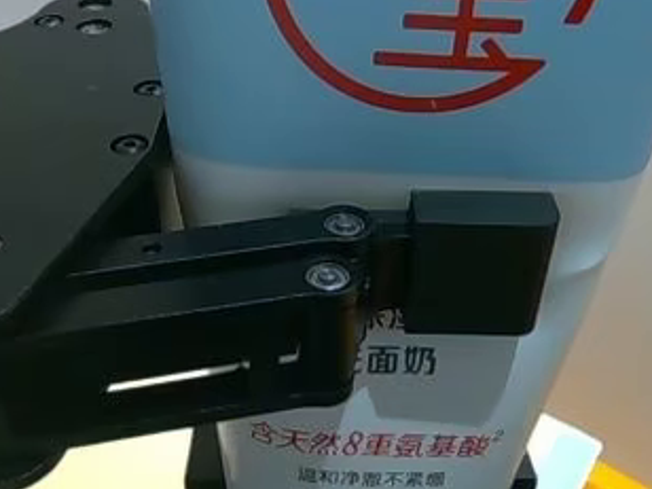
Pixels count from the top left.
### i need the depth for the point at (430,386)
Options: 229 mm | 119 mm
119 mm

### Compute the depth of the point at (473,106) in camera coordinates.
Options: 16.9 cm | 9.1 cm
9.1 cm

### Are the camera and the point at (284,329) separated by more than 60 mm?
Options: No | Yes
Yes

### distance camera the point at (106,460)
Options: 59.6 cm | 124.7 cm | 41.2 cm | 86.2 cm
41.2 cm

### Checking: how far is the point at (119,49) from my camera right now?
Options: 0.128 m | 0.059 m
0.128 m

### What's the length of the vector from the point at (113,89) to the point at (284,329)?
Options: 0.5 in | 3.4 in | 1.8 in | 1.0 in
1.8 in

